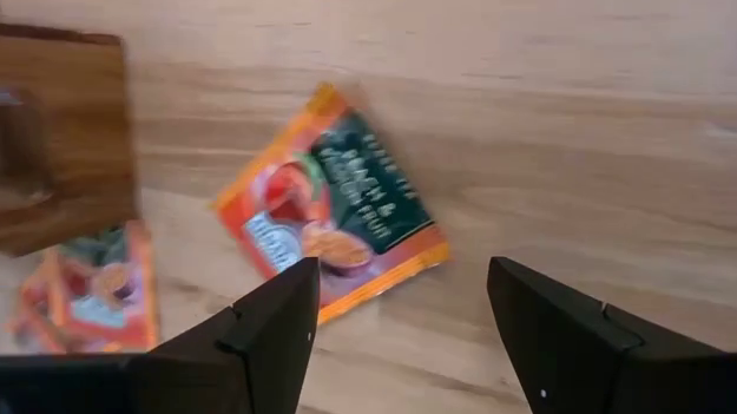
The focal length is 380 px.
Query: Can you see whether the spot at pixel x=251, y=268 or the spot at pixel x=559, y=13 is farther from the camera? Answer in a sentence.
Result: The spot at pixel x=251, y=268 lies farther out.
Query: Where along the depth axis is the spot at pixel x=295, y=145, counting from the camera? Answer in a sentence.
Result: That's 13.0cm.
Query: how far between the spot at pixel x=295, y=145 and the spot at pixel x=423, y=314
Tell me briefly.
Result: ~7.3cm
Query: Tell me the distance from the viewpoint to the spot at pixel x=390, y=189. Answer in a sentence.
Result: The camera is 11.8cm from the spot at pixel x=390, y=189.
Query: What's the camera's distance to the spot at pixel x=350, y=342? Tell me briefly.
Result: Roughly 15.1cm from the viewpoint.
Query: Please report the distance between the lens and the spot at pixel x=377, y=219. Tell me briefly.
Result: 12.3cm, roughly.
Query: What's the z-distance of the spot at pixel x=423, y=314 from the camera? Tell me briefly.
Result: Estimated at 13.3cm.
